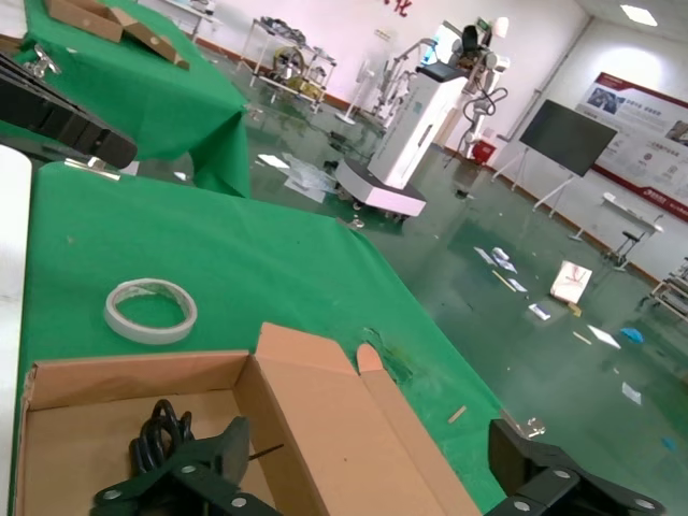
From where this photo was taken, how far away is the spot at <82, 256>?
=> around 1.6 feet
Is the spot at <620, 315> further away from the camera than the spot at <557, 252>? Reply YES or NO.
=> NO
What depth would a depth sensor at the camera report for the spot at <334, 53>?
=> around 17.2 feet
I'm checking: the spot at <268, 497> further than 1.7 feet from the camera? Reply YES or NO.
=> NO
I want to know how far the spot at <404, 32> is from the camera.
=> around 17.7 feet
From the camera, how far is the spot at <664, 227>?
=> around 18.0 feet
